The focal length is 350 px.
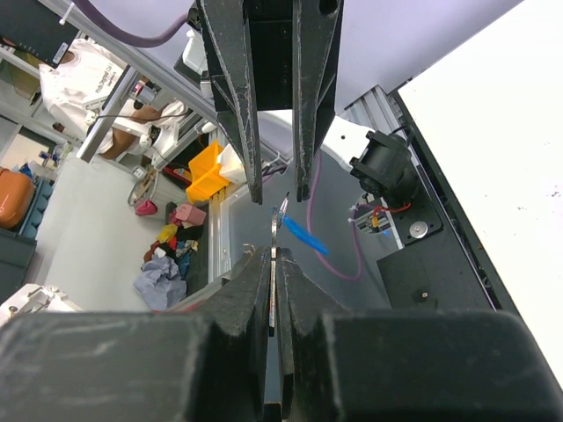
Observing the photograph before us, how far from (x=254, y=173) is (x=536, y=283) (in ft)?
1.476

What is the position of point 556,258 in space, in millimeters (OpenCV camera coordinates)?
(346, 61, 428)

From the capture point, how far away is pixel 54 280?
2.024m

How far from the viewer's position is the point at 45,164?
252.0cm

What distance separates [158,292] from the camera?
7.524 feet

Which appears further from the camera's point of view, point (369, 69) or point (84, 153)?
point (84, 153)

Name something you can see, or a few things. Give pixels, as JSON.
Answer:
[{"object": "thin silver key", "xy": [274, 230]}]

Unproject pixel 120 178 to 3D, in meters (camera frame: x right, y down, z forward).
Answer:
(-1.276, -0.255, 2.771)

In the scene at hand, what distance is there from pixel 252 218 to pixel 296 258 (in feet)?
0.672

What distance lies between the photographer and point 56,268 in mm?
2063

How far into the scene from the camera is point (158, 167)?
1454 millimetres

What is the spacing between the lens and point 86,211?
7.873 ft

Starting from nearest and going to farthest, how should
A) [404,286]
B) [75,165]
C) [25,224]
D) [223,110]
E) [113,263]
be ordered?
[223,110], [404,286], [25,224], [113,263], [75,165]

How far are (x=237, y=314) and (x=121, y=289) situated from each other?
2509 millimetres

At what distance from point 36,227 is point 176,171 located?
0.948 m

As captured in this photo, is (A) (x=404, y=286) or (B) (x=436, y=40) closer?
(A) (x=404, y=286)

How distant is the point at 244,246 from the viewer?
0.848 meters

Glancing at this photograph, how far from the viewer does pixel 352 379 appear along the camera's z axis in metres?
0.031
